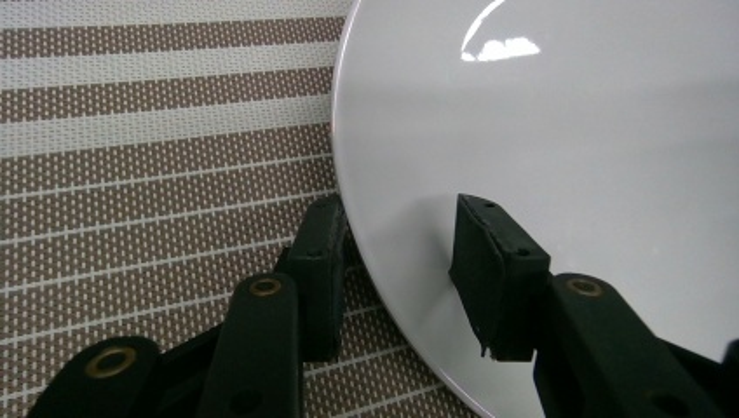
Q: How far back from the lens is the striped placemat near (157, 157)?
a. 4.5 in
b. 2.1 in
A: a
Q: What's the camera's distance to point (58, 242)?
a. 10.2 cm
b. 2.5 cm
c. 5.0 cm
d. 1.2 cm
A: a
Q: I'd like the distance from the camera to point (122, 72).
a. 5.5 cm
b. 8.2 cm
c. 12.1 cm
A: c
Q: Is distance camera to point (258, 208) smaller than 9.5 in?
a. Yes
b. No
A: a
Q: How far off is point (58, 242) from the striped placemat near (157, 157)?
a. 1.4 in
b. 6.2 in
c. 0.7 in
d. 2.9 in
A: a
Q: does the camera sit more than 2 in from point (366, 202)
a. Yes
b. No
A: a
